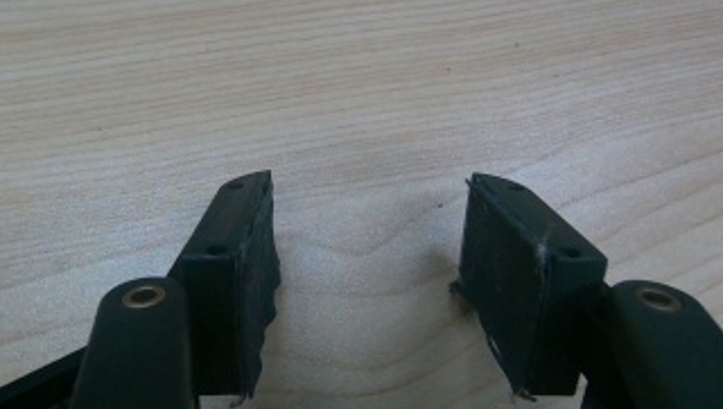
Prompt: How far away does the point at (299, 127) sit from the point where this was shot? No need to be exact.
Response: 0.13 m from the camera.

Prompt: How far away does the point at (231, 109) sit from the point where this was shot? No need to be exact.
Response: 0.13 m from the camera.

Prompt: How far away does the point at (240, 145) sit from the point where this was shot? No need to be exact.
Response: 0.12 m from the camera.

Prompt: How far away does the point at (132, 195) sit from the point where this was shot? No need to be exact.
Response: 0.12 m from the camera.

